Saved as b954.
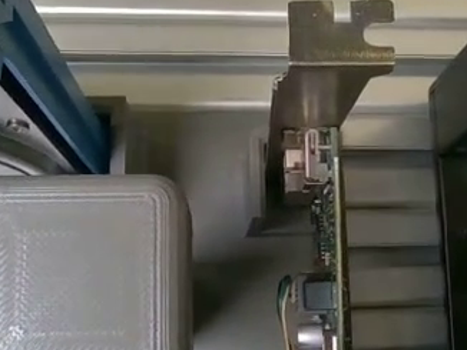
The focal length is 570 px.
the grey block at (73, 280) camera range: 7.0 centimeters
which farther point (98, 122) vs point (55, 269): point (98, 122)
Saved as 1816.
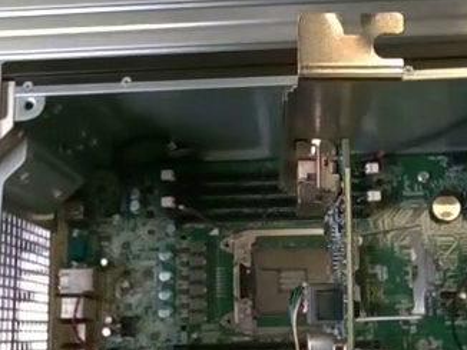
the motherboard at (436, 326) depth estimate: 38.1 centimeters
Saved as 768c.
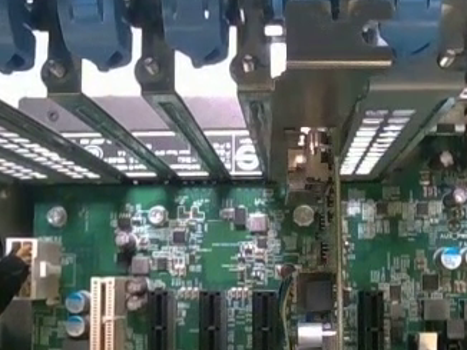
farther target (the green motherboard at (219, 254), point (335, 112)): the green motherboard at (219, 254)
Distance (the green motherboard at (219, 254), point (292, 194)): 3.8 centimeters
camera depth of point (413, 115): 13.5 centimeters
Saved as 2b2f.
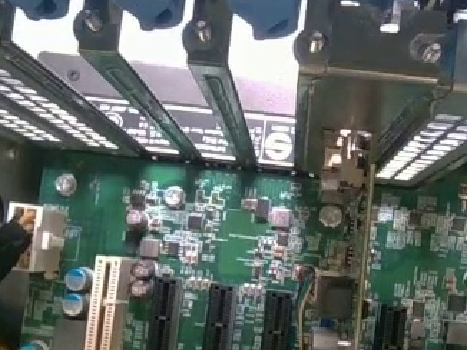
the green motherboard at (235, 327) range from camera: 20.4 centimeters
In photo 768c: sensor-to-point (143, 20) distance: 12.1 centimeters
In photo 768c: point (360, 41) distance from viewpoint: 10.9 centimeters
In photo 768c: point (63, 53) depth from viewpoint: 12.6 centimeters
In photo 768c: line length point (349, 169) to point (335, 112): 7.0 centimeters
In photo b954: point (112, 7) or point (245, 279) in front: point (245, 279)
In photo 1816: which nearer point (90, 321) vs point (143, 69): point (143, 69)
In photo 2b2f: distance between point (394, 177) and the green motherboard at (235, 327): 7.9 centimeters
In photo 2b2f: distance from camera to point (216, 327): 20.2 centimeters
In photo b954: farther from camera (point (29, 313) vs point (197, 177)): point (197, 177)
